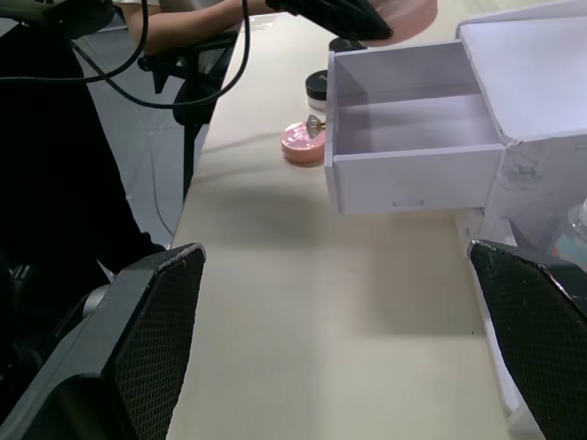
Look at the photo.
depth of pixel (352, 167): 23 centimetres
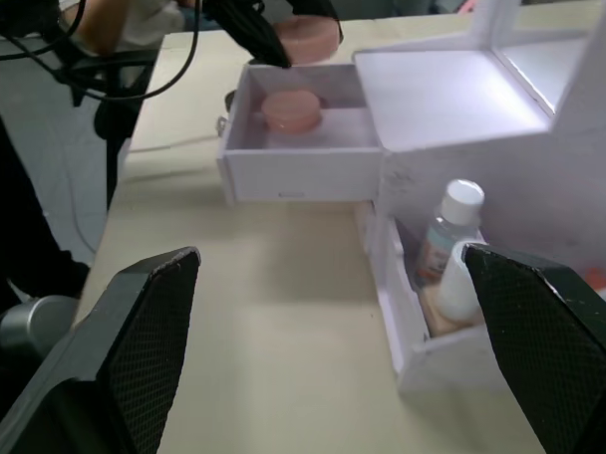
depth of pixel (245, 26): 26 centimetres
